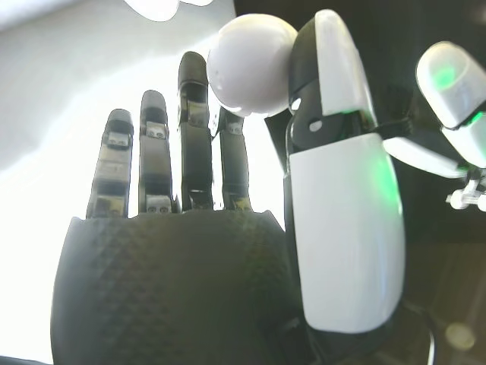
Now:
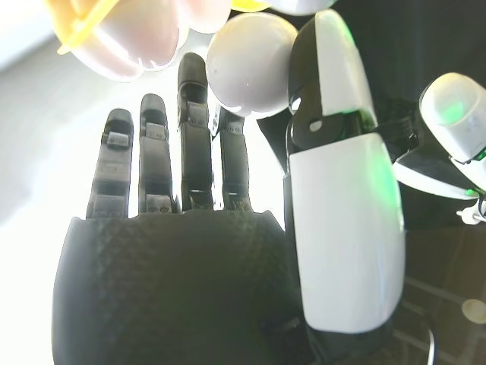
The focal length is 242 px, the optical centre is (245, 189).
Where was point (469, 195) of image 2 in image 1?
[458, 172]
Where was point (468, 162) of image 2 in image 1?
[457, 128]
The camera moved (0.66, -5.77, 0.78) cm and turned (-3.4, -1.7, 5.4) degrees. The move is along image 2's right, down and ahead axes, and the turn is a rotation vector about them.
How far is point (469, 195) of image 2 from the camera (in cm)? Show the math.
Match in image 1: (458, 172)
Lens distortion: too large to triangulate
Depth: about 21.3 cm
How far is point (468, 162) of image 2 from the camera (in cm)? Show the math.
Match in image 1: (457, 128)
Lens distortion: too large to triangulate
Depth: about 17.3 cm
